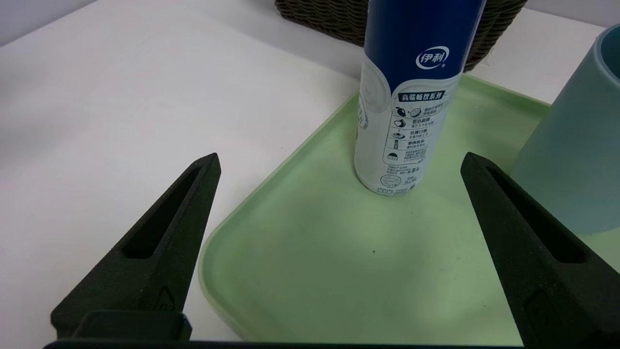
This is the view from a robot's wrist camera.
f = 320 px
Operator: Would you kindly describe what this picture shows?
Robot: A blue and white bottle with Chinese text stands on a green tray near a pale blue-green cup, with a dark woven basket behind and black gripper fingers in the foreground.
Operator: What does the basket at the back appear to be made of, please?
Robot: It appears to be made of dark woven wicker or a similar material.
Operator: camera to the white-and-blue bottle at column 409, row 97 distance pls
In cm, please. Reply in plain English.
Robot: The distance from the camera to the white-and-blue bottle at column 409, row 97 is 14.5 centimeters.
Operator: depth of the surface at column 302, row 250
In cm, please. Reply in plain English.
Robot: The distance from the camera to the surface at column 302, row 250 is 20.7 centimeters.
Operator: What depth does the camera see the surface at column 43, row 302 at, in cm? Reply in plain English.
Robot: The distance between the lens and the surface at column 43, row 302 is 20.1 centimeters.
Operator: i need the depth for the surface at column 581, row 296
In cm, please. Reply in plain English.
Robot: The z-distance from the camera to the surface at column 581, row 296 is 6.4 centimeters.
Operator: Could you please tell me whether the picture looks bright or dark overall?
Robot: Fairly bright overall
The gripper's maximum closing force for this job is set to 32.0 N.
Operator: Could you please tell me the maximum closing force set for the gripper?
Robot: 32.0 N
